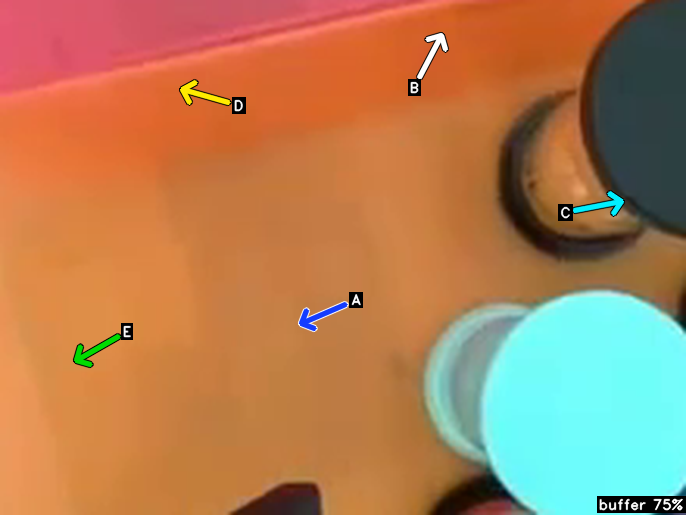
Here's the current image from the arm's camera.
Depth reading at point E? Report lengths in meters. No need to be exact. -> 0.28
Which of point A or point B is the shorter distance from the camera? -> point B
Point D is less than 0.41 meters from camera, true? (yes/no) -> Yes.
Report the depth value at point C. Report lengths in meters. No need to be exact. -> 0.18
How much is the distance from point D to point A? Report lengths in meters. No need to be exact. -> 0.08
